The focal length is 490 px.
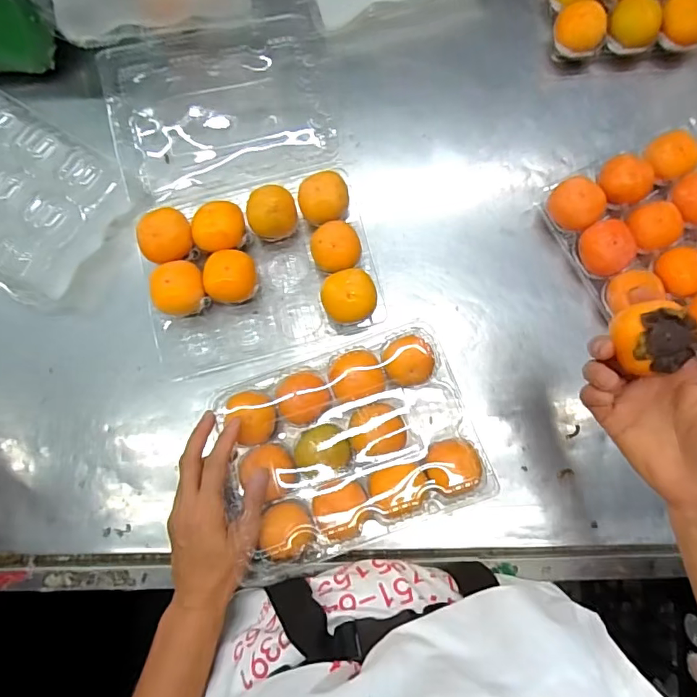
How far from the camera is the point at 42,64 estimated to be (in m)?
0.538

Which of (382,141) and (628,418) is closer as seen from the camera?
(628,418)

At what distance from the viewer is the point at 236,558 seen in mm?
402

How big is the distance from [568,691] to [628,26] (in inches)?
23.06

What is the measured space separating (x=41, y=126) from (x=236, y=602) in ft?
1.676

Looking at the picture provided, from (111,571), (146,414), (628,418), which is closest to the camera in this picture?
(628,418)

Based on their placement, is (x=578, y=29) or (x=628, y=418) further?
(x=578, y=29)

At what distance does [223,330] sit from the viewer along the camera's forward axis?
1.616 ft

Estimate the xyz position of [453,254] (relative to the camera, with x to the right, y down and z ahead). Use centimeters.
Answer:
(10.8, -9.7, 50.9)

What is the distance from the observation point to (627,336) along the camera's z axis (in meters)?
0.320

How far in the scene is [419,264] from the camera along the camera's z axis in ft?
1.670

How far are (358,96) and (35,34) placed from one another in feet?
1.130

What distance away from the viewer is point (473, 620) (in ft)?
0.898

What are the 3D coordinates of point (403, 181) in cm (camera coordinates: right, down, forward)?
(5.8, -17.5, 51.7)

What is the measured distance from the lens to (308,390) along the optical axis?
17.32 inches

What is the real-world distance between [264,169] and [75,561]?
0.432m

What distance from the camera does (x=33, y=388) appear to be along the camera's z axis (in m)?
0.496

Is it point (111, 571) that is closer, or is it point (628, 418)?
point (628, 418)

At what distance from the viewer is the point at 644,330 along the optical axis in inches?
12.33

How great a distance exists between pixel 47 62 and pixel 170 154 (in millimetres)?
172

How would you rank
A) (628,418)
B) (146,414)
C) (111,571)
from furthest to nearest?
(146,414)
(111,571)
(628,418)

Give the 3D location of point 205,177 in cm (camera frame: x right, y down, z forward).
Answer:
(-15.1, -18.1, 52.0)

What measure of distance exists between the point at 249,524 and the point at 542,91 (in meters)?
0.531
